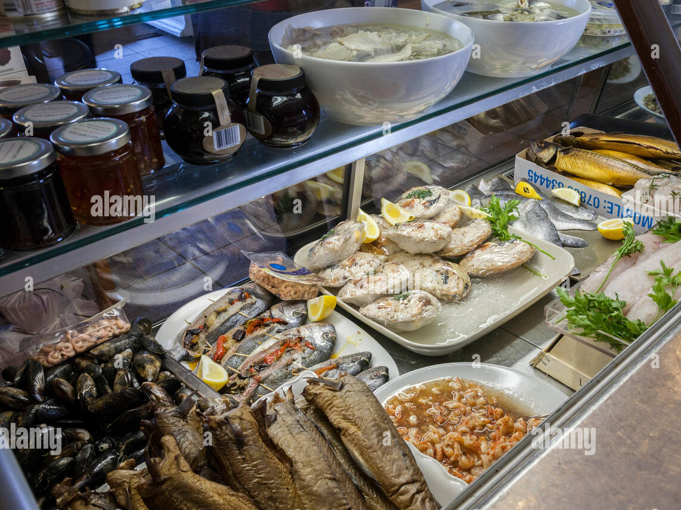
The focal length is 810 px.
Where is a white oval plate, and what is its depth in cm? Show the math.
Location: (480, 374)
Opposite edges: (410, 445), (537, 377)
Size in the image = sqrt((537 - 410)^2 + (445 - 377)^2) = 144 px
Real size: about 21.2 cm
Distance = focal length * real size / size in the image = 810 * 21.2 / 144 = 119.2 cm
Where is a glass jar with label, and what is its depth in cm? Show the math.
Location: (99, 170)
Opposite edges: (81, 121), (118, 222)
Size in the image = sqrt((118 - 81)^2 + (222 - 121)^2) = 108 px
Real size: about 10.5 cm
Distance = focal length * real size / size in the image = 810 * 10.5 / 108 = 78.8 cm
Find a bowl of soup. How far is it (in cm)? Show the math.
Location: (374, 59)
Opposite edges: (272, 52), (464, 66)
Size in the image = sqrt((464 - 272)^2 + (66 - 52)^2) = 193 px
Real size: about 23.6 cm
Distance = focal length * real size / size in the image = 810 * 23.6 / 193 = 99.0 cm
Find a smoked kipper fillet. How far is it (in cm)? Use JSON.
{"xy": [325, 489], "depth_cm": 90.1}
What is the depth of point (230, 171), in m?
0.905
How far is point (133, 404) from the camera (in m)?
1.066
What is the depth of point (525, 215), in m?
1.571
